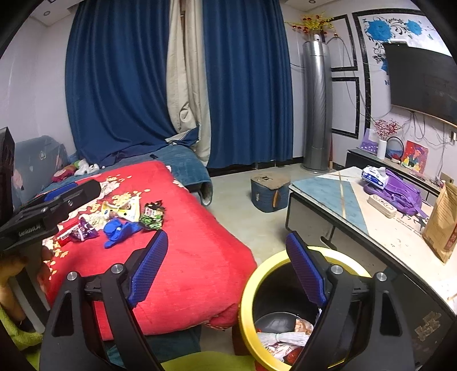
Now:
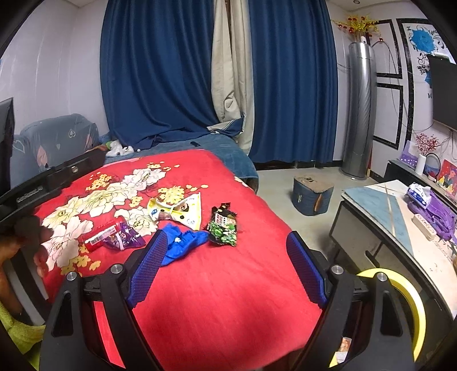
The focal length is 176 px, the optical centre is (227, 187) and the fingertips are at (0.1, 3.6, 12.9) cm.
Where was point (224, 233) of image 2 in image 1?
[152, 222]
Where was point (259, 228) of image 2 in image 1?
[182, 217]
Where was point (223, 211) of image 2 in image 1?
[153, 206]
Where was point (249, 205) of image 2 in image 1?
[179, 200]
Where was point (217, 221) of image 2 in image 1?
[147, 213]
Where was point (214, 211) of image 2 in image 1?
[146, 206]
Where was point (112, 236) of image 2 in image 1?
[75, 231]
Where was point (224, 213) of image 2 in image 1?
[154, 207]
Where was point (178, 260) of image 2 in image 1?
[119, 243]
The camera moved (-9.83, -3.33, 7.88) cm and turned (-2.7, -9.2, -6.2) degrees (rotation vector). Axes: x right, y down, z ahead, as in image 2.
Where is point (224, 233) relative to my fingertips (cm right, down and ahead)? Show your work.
Match in image 1: (152, 222)
Lens distortion: too large to triangulate
Depth by eye: about 27.6 cm
Right of the camera: about -0.4 cm
Down from the camera: about 7.5 cm
Offset = (right, down, depth) - fingertips = (-0.4, 7.5, 27.6) - (0.1, 3.6, 12.9) = (-0.5, 3.9, 14.7) cm
Between the fingers? no
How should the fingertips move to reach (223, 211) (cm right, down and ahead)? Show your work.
Match in image 1: (153, 206)
Lens distortion: too large to triangulate
Depth by eye: about 31.0 cm
Right of the camera = (x - centre x) * depth / focal length = (223 - 227) * 31.0 / 176 = -0.7 cm
Down from the camera = (y - centre y) * depth / focal length = (211 - 187) * 31.0 / 176 = 4.2 cm
Offset = (right, down, depth) - fingertips = (-0.7, 4.2, 31.0) - (0.1, 3.6, 12.9) = (-0.8, 0.6, 18.1) cm
Between the fingers? no
